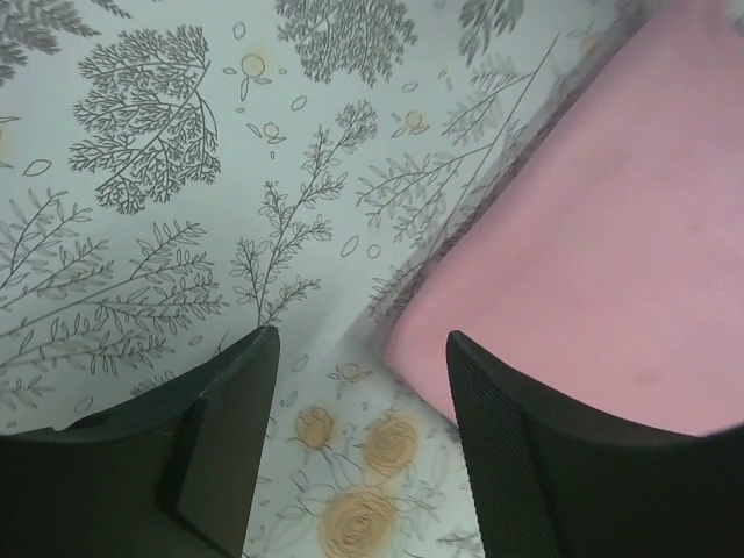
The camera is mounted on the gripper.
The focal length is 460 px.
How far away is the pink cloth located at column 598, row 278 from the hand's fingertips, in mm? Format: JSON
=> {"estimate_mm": 151}
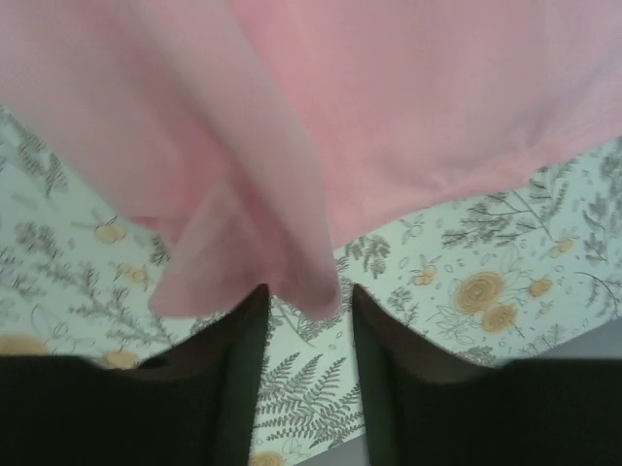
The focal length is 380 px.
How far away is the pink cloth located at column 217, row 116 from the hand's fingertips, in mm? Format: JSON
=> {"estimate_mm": 83}
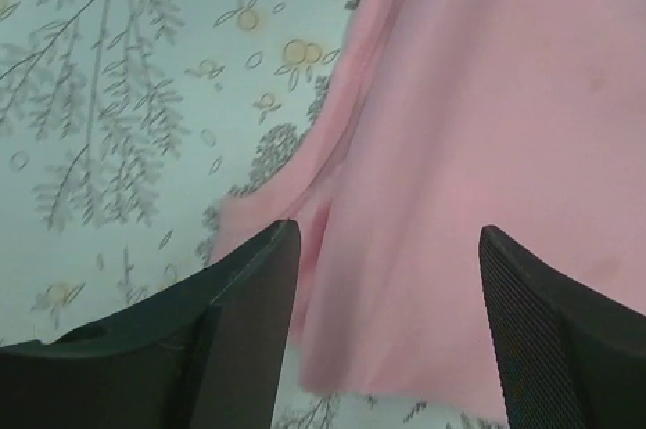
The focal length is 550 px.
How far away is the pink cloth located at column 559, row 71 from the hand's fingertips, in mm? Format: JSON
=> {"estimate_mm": 130}
